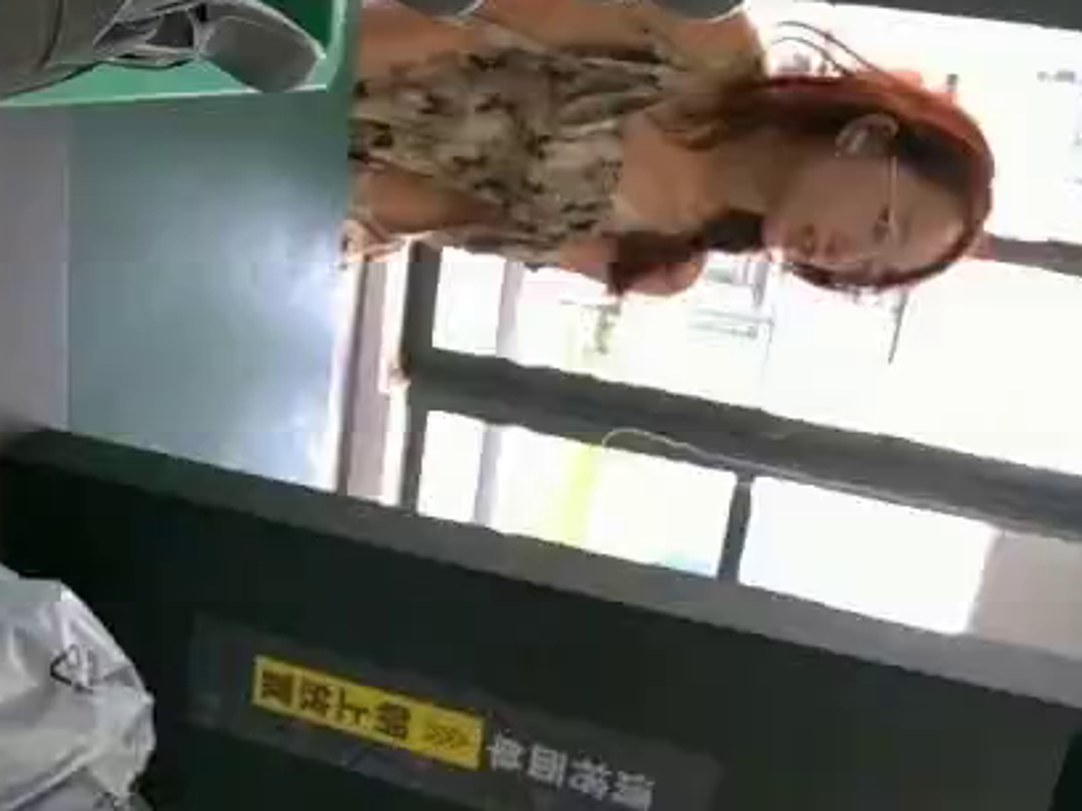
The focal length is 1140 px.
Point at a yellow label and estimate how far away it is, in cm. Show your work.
Pixel: (300, 693)
Endpoints: (252, 680), (484, 746)
Size in the image = √((484 - 252)² + (746 - 680)²) = 241 px
Actual size ≈ 9.2 cm
Distance from the camera = focal length · actual size / size in the image = 1140 · 9.2 / 241 = 43.5 cm
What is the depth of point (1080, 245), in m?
2.055
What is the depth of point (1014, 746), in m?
0.348
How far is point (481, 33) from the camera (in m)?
1.119
